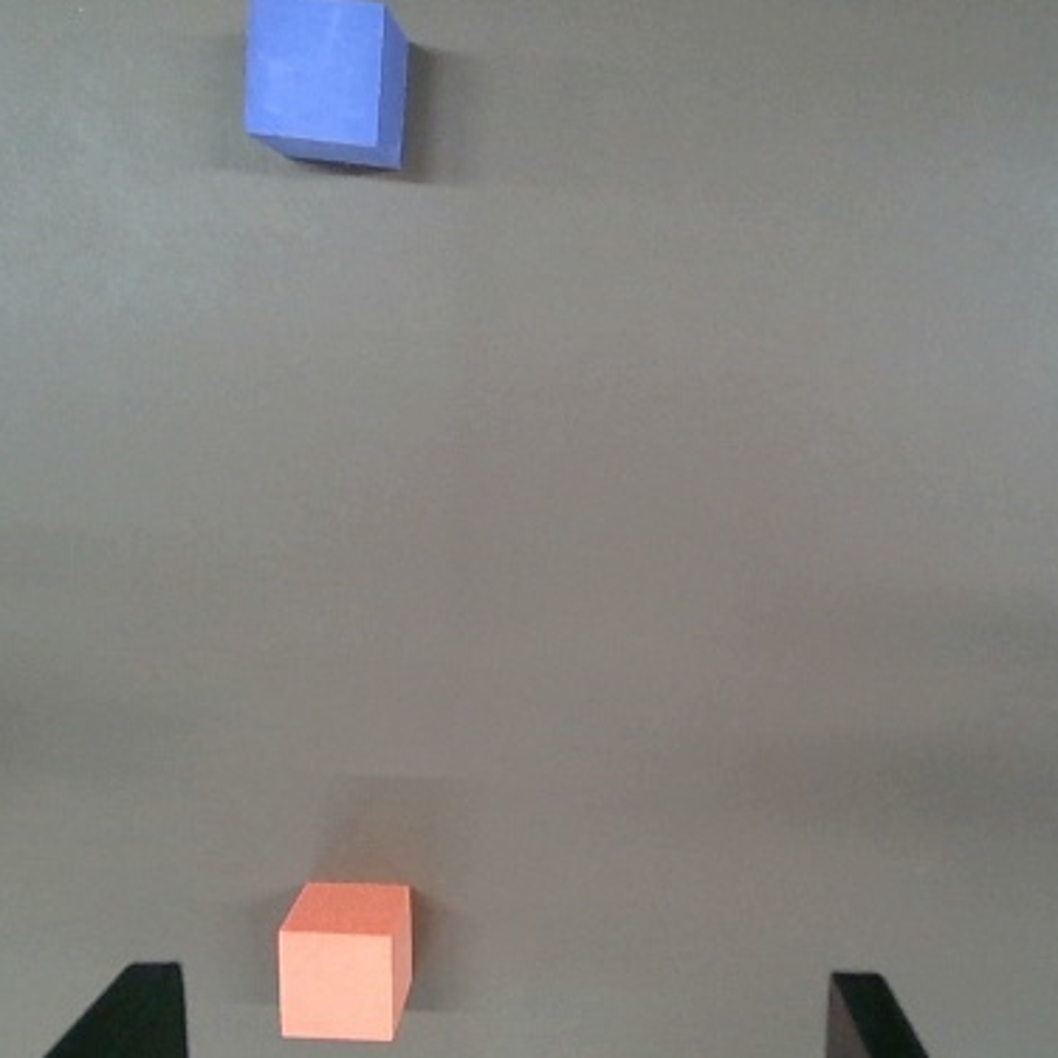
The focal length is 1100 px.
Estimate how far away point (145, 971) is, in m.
0.15
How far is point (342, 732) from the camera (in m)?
0.61
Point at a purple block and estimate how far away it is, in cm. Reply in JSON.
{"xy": [325, 77], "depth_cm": 48.1}
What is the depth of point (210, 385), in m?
0.57
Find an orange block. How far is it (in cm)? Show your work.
Position in the image: (342, 960)
Endpoints: (345, 881), (345, 1039)
Size in the image = 1039 - 881 = 158 px
True size ≈ 8.4 cm
Distance from the camera = focal length * true size / size in the image = 1100 * 8.4 / 158 = 58.5 cm
